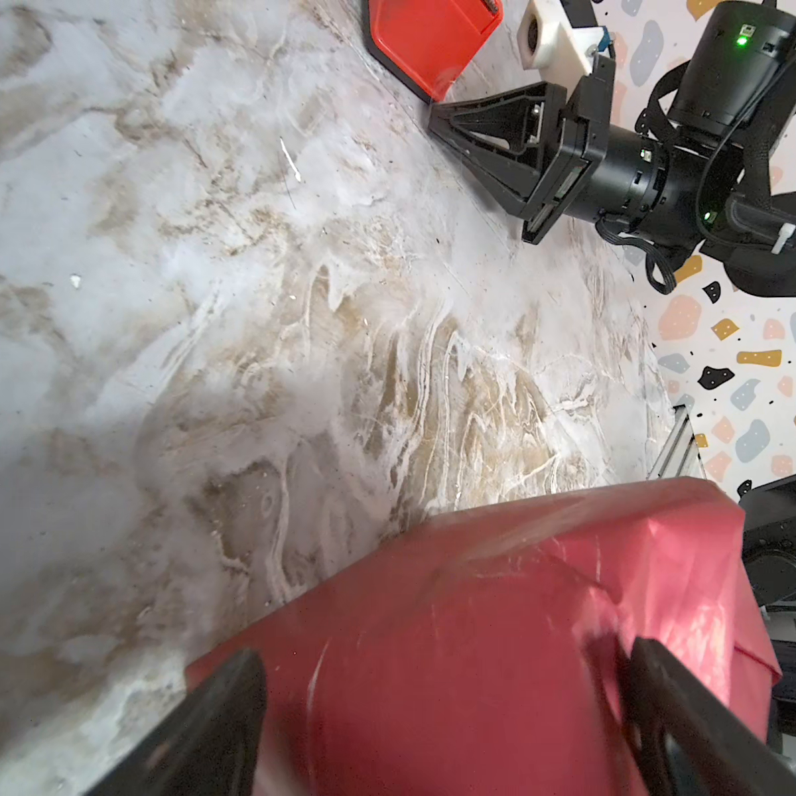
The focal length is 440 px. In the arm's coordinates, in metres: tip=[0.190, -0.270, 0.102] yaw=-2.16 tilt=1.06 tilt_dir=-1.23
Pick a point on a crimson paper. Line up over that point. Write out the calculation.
Crimson paper: at (473, 621)
Where the gripper would land: (442, 678)
Error right in the picture ≈ 0.001 m
Error up in the picture ≈ 0.011 m
Picture right, in the arm's axes = (cos(yaw), sin(yaw)) = (cos(-2.16), sin(-2.16)) = (-0.556, -0.831)
Picture up, in the arm's axes = (-sin(yaw), cos(yaw)) = (0.831, -0.556)
Move = error right × picture right + error up × picture up = 0.001 × (-0.556, -0.831) + 0.011 × (0.831, -0.556) = (0.009, -0.007) m
New position = tip + move = (0.190, -0.270) + (0.009, -0.007) = (0.199, -0.277) m
Length of the move = √(0.009² + (-0.007)²) = 0.011 m
Lined up already (within 0.02 m)? 0.011 < 0.02, so yes
